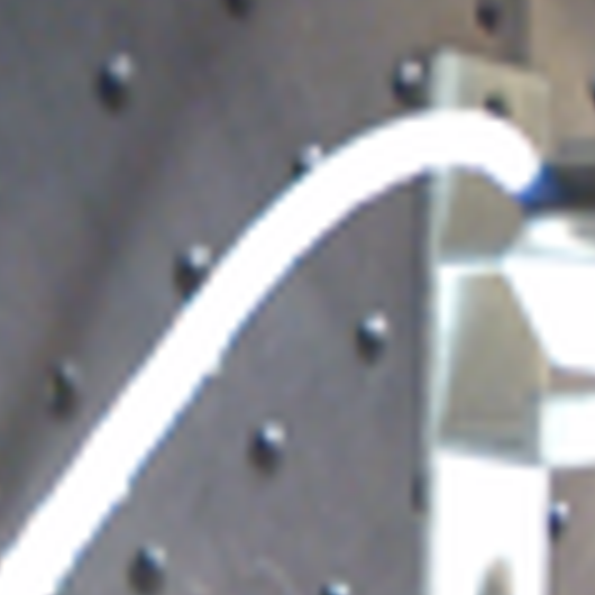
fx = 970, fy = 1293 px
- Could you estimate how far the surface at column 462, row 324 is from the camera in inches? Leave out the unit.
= 6.7
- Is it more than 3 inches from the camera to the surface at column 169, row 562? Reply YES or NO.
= YES
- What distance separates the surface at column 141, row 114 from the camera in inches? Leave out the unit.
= 5.6
